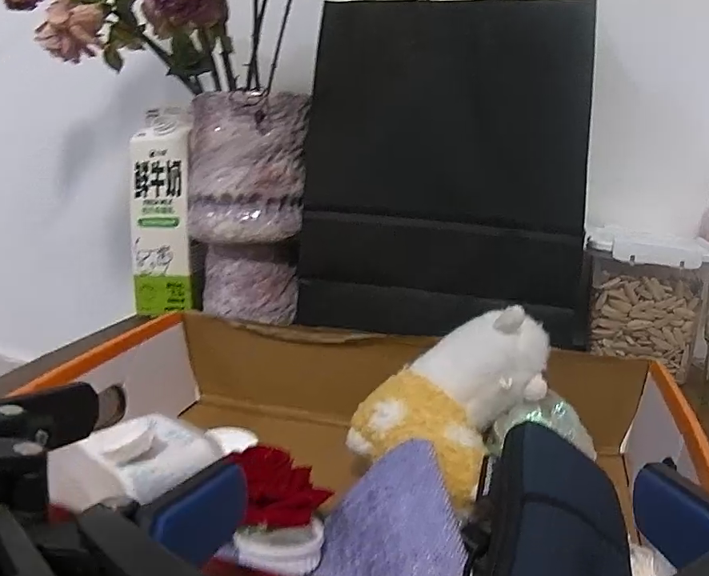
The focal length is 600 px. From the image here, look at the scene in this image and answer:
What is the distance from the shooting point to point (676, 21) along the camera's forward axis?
19.09 inches

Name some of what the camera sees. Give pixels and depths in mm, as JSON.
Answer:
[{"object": "seed jar", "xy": [643, 301], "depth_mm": 457}, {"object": "purple cloth", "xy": [393, 523], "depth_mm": 233}, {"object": "dark blue pouch", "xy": [552, 523], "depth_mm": 196}]

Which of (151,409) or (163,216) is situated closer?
(151,409)

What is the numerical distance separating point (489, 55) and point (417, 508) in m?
0.376

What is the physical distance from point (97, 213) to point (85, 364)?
53.8 centimetres

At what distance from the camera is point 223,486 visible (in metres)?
0.120

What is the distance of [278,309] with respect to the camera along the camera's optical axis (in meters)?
0.605

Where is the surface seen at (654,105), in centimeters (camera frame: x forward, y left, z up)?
(51.4, -28.8, 18.6)

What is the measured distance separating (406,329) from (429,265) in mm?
62

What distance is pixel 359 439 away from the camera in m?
0.307

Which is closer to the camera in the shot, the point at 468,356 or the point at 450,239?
the point at 468,356

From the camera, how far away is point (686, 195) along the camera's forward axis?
0.520 metres

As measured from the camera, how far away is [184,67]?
55.1 cm

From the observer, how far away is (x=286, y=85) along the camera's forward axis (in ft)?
2.125

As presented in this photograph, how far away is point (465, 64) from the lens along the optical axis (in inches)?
18.58

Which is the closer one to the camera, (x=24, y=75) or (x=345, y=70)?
(x=345, y=70)

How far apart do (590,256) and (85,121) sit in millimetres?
693

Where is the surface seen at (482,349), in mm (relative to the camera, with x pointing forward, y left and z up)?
(303, -66, -32)
